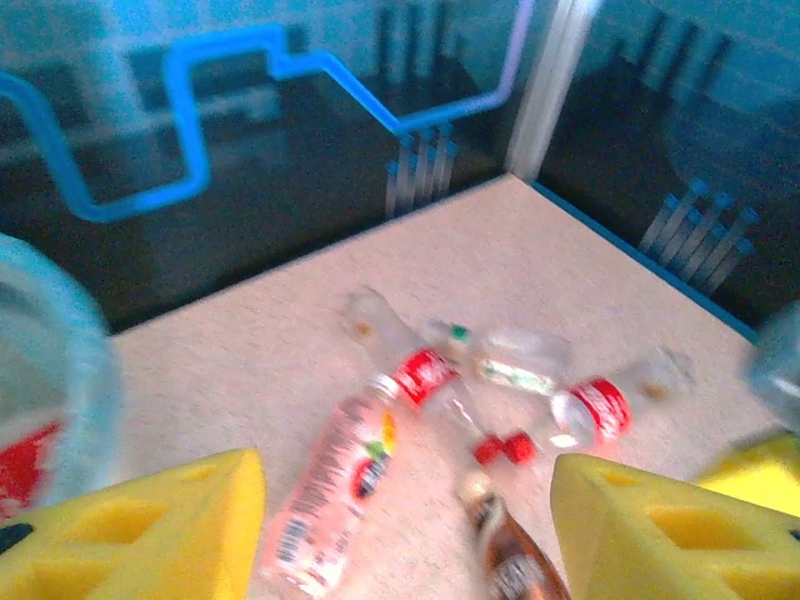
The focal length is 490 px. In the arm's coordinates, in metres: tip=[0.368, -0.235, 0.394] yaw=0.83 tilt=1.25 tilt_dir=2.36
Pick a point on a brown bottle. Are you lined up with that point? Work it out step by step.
Brown bottle: pixel (515, 573)
Going straight down, the gripper lands: below the picture
Offset right in the picture ~ 0.124 m
Offset up in the picture ~ 0.073 m
Picture right, in the arm's axes = (cos(yaw), sin(yaw)) = (cos(0.83), sin(0.83)) = (0.675, 0.738)
Picture up, in the arm's axes = (-sin(yaw), cos(yaw)) = (-0.738, 0.675)
Move = offset right * picture right + offset up * picture up = 0.124 * (0.675, 0.738) + 0.073 * (-0.738, 0.675) = (0.030, 0.141) m
New position = tip + move = (0.368, -0.235) + (0.030, 0.141) = (0.398, -0.094) m
Length of the move = sqrt(0.030**2 + 0.141**2) = 0.144 m
Lined up (within 0.02 m)? 0.144 >= 0.02, so no
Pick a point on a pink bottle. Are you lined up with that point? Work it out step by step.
Pink bottle: pixel (336, 483)
Going straight down, the gripper lands: below the picture
Offset right in the picture ~ -0.022 m
Offset up in the picture ~ 0.137 m
Picture right, in the arm's axes = (cos(yaw), sin(yaw)) = (cos(0.83), sin(0.83)) = (0.675, 0.738)
Picture up, in the arm's axes = (-sin(yaw), cos(yaw)) = (-0.738, 0.675)
Move = offset right * picture right + offset up * picture up = -0.022 * (0.675, 0.738) + 0.137 * (-0.738, 0.675) = (-0.116, 0.076) m
New position = tip + move = (0.368, -0.235) + (-0.116, 0.076) = (0.252, -0.159) m
Length of the move = sqrt((-0.116)**2 + 0.076**2) = 0.139 m
Lined up (within 0.02 m)? 0.139 >= 0.02, so no
